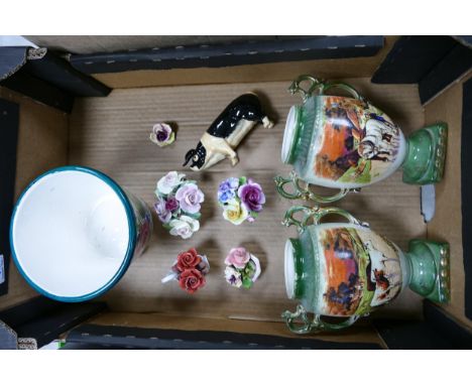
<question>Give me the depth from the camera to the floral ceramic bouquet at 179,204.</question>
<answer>~823 millimeters</answer>
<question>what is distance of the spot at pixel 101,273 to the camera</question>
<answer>~753 millimeters</answer>
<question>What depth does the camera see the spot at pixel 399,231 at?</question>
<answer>~824 millimeters</answer>
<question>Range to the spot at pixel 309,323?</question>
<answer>~730 millimeters</answer>
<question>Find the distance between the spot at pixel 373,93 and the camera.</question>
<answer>~828 millimeters</answer>
